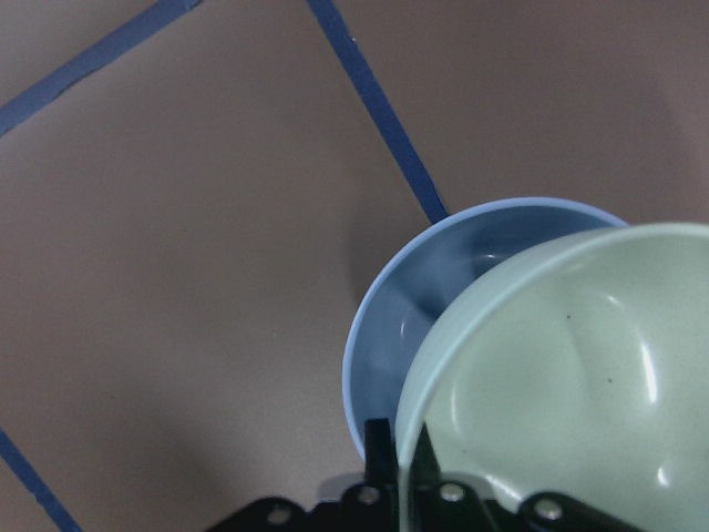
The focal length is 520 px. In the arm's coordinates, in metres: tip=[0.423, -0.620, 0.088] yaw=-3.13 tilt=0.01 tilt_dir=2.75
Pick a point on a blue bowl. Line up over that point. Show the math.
Blue bowl: at (469, 243)
Spot straight below the gripper: (380, 363)
Gap right in the image ≈ 0.041 m
Gap up in the image ≈ 0.059 m
Image right, in the arm's axes = (cos(yaw), sin(yaw)) = (cos(-3.13), sin(-3.13)) = (-1.000, -0.012)
Image up, in the arm's axes = (-sin(yaw), cos(yaw)) = (0.012, -1.000)
Move = gap right × image right + gap up × image up = 0.041 × (-1.000, -0.012) + 0.059 × (0.012, -1.000) = (-0.040, -0.059) m
Goal = tip + move = (0.423, -0.620) + (-0.040, -0.059) = (0.383, -0.679) m
Length of the move = √((-0.040)² + (-0.059)²) = 0.071 m
Already lined up (within 0.02 m)? 0.071 ≥ 0.02, so no
